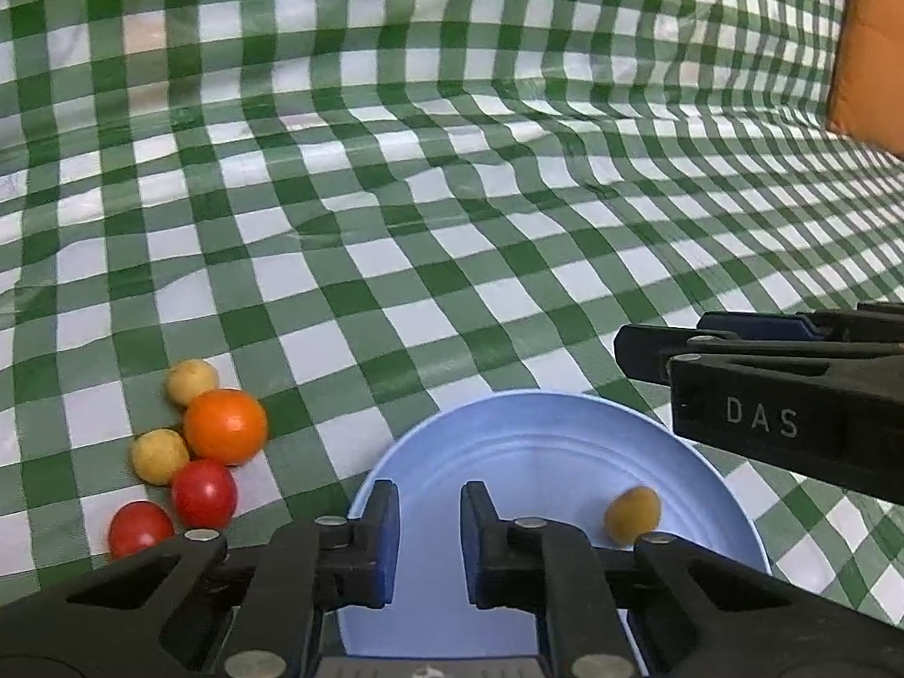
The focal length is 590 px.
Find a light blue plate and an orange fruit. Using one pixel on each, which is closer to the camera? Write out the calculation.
Light blue plate: pixel (552, 454), depth: about 28.9 cm
Orange fruit: pixel (225, 422), depth: about 24.9 cm
Comparison: 24.9 < 28.9
Closer: orange fruit
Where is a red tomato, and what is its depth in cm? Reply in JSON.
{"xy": [203, 490], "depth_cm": 23.2}
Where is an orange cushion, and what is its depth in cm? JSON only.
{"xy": [878, 63], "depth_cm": 73.1}
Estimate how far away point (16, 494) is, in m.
0.224
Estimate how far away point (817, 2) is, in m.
0.680
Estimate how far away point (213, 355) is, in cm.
29.8
